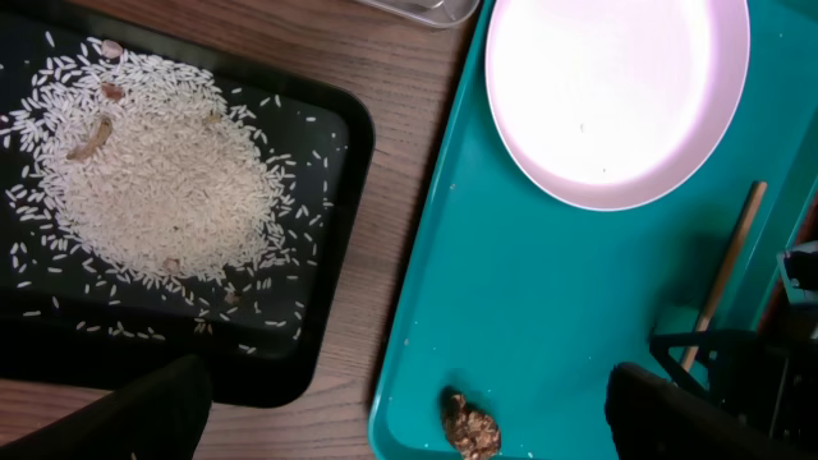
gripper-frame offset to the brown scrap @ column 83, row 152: 178 millimeters left, 12 millimeters up, 149 millimeters forward.
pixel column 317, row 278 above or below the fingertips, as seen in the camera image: Above.
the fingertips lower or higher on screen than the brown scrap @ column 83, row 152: Lower.
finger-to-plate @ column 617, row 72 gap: 271 millimeters.
